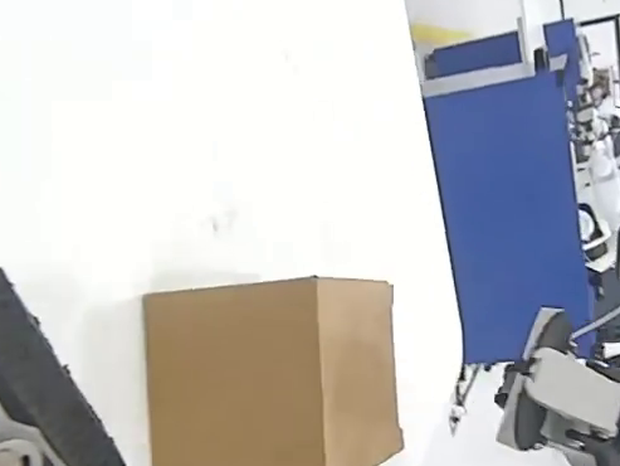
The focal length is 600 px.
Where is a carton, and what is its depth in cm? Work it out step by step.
Position in the image: (269, 386)
Edge pixels: (148, 399), (395, 382)
Apparent size = √((395 - 148)² + (399 - 382)²) = 248 px
Physical size ≈ 10.2 cm
Distance = focal length · physical size / apparent size = 600 · 10.2 / 248 = 24.7 cm
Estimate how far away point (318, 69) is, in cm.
42.2
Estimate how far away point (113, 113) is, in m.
0.24
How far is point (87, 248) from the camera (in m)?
0.22
